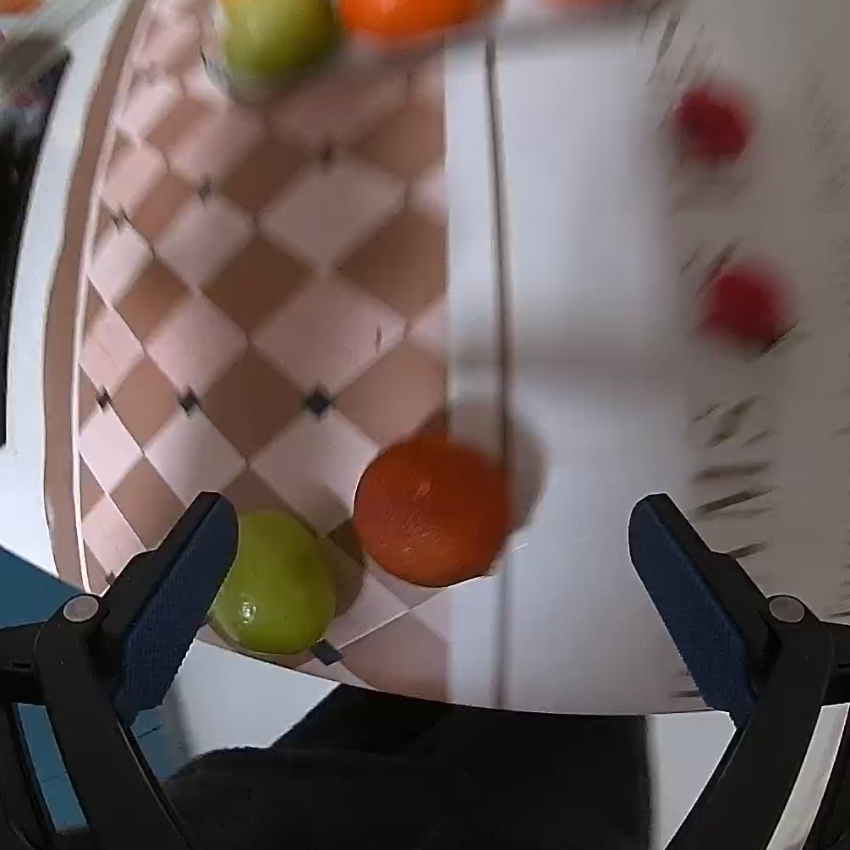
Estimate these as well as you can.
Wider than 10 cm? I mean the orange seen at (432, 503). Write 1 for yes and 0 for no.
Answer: 0
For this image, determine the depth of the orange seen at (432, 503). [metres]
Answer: Approximately 0.155 m.
